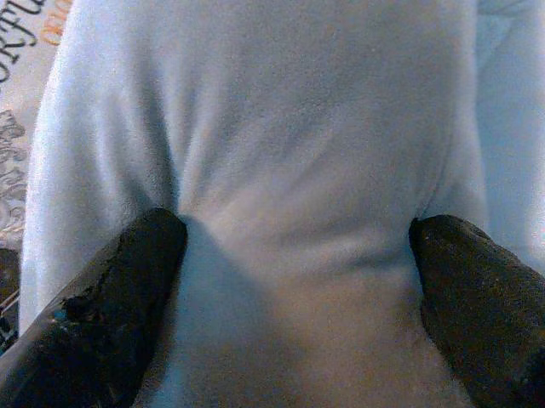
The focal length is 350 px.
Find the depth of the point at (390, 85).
~83 mm
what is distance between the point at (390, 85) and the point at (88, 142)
~79 mm
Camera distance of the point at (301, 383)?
~82 mm
